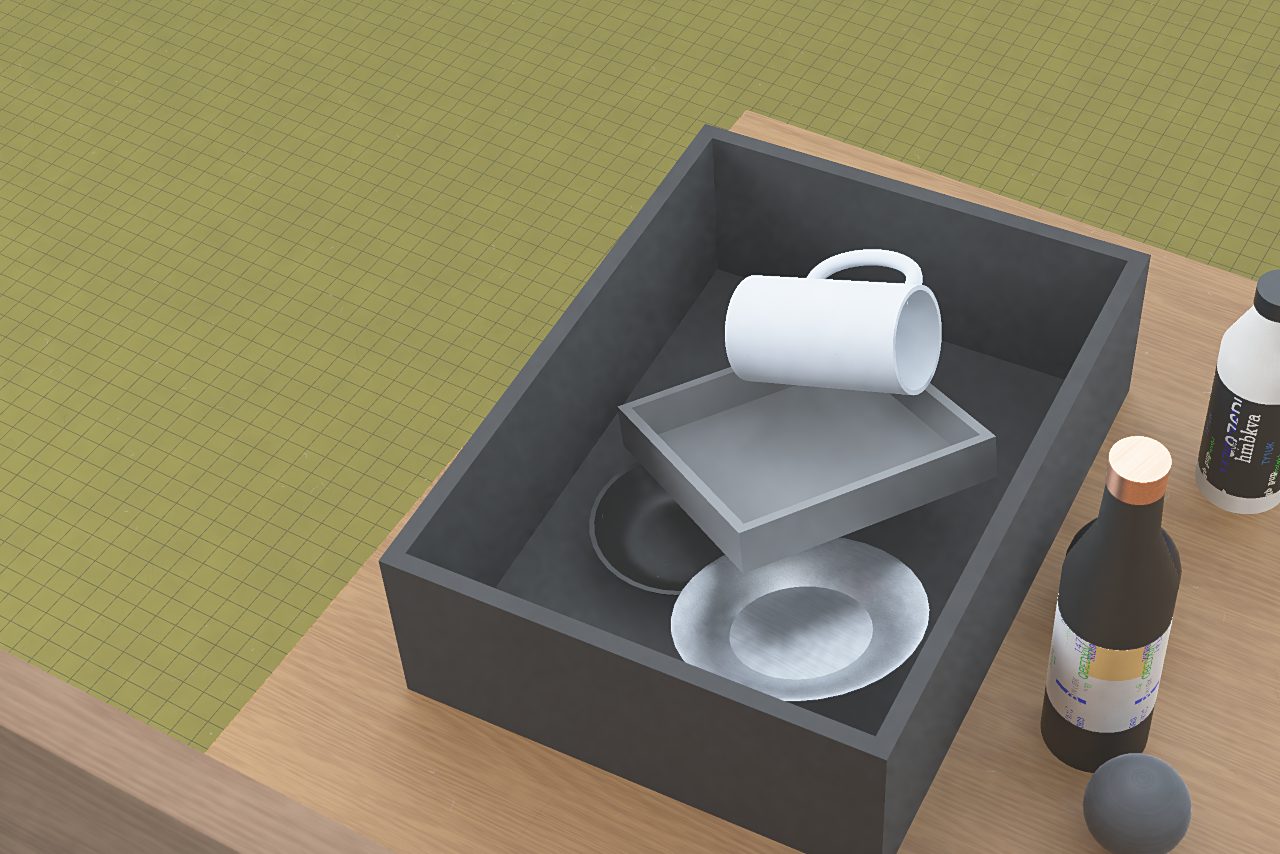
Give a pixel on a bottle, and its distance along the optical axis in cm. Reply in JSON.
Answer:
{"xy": [1113, 617], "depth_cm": 112.7}

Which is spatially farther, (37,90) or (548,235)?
(37,90)

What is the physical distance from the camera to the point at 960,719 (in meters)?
1.249

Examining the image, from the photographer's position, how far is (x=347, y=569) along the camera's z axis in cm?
213.2

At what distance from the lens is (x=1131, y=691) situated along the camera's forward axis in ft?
3.849

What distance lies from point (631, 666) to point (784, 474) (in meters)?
0.220

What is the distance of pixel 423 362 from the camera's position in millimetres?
2313

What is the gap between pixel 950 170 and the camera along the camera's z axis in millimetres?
2469

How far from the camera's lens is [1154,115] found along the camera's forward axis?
2513 mm

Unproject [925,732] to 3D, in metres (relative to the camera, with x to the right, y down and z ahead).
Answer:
(0.151, 0.161, 1.168)

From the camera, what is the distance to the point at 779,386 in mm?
1410

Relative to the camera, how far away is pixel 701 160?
1421 mm

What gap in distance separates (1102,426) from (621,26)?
1426 millimetres

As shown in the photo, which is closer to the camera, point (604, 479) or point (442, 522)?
point (442, 522)

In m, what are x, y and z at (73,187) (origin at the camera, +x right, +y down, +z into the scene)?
(-0.649, -0.274, 2.532)

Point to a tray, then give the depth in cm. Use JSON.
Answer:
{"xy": [800, 458], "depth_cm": 134.4}

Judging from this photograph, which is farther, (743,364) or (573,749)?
(743,364)

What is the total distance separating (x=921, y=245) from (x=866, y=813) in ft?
1.351

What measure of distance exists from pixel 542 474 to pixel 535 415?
5.2 cm
